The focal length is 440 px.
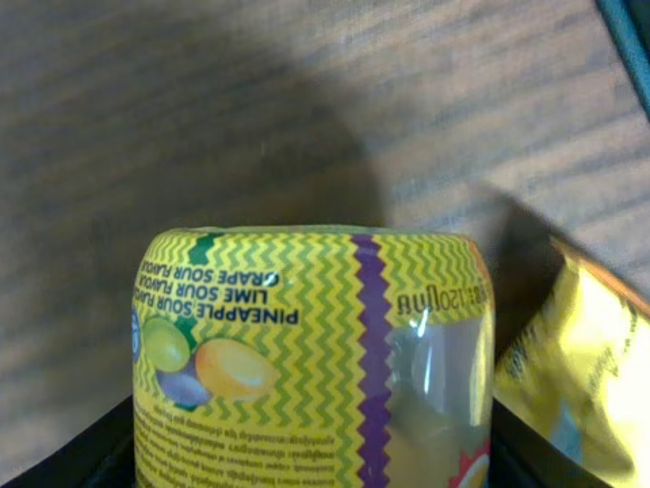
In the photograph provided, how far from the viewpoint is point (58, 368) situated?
10.2cm

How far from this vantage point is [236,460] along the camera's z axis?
0.179ft

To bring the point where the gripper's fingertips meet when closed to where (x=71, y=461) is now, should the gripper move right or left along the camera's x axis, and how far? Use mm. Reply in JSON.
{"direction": "left", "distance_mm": 30}

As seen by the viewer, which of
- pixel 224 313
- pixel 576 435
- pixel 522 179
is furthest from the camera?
pixel 522 179

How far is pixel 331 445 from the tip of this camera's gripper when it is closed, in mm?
43

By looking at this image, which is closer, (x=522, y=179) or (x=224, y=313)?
(x=224, y=313)

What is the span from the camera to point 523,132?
0.339 feet

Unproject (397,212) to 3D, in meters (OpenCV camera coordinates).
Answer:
(0.017, -0.007, 0.103)

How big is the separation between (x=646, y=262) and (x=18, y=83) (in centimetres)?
15.3

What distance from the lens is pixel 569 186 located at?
10.5 cm

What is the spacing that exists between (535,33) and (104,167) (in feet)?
0.338

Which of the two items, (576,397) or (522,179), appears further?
(522,179)

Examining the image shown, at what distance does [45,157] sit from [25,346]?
0.045 metres

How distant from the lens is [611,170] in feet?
0.346

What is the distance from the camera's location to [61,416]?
103mm

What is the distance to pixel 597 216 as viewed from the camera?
0.349 ft

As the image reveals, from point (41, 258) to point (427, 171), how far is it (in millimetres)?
92

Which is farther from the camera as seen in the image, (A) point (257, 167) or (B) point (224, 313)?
(A) point (257, 167)

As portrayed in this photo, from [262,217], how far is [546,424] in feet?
0.237

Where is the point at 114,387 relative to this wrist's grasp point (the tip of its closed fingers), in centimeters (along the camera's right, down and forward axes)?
(-4.6, 0.1, 0.8)

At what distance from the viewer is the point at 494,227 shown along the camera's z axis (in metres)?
0.105

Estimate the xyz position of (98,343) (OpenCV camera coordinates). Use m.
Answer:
(-0.054, 0.024, 0.102)

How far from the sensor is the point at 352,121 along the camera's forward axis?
10.1 cm

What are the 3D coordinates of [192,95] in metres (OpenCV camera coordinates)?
(-0.030, -0.033, 0.098)

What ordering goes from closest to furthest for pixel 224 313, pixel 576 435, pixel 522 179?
pixel 224 313 < pixel 576 435 < pixel 522 179

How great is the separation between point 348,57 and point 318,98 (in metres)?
0.011
